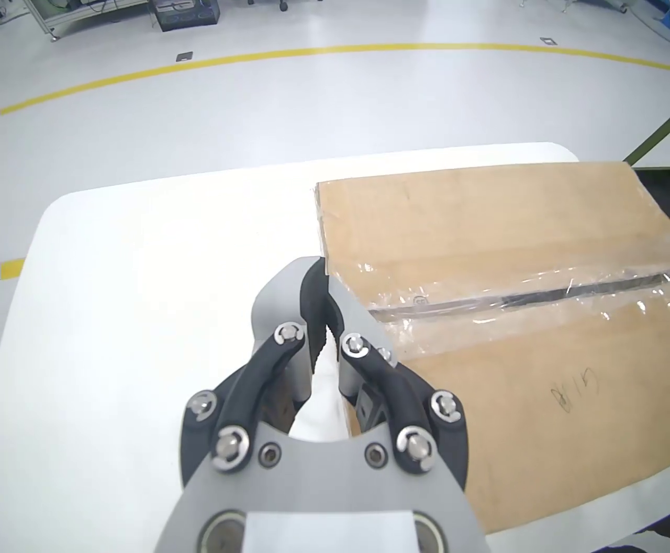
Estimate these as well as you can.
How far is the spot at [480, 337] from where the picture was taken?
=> 16 centimeters.
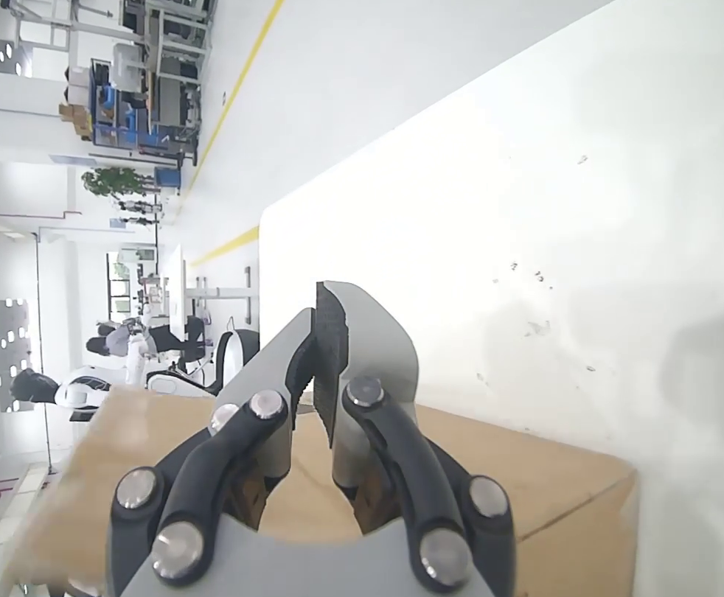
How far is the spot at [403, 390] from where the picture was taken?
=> 9 centimeters.
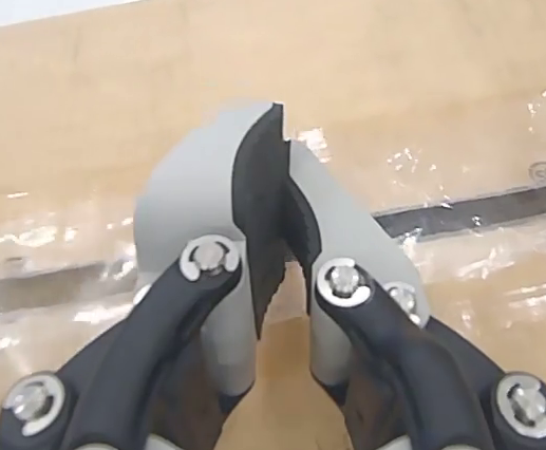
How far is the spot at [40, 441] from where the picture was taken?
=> 8 centimeters.
